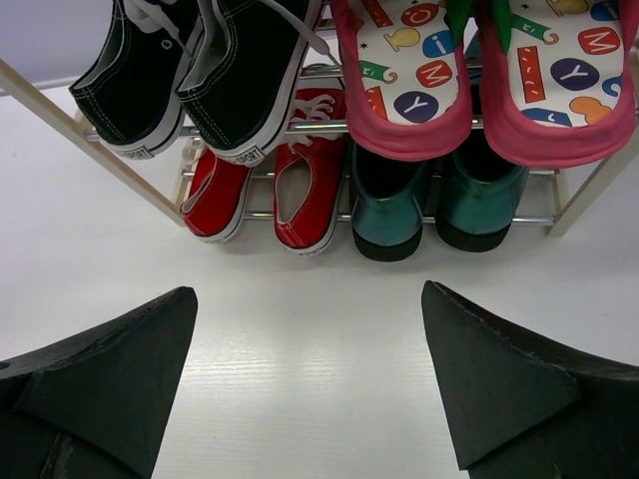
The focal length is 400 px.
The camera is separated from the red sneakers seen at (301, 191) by 0.40 meters.
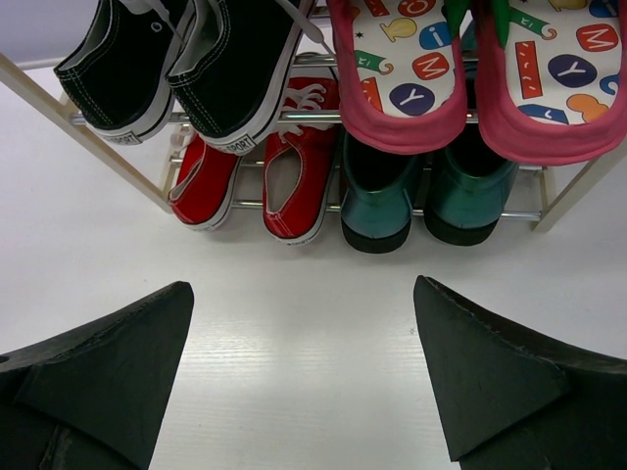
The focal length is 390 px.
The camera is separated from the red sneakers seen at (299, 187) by 0.38 meters.
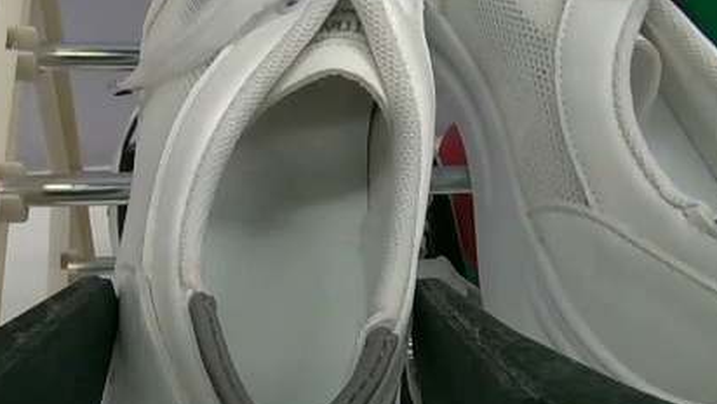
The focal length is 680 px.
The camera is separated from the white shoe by 0.16 meters.
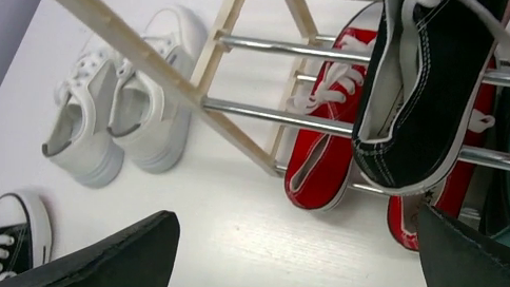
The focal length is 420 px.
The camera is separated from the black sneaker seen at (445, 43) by 0.21 meters.
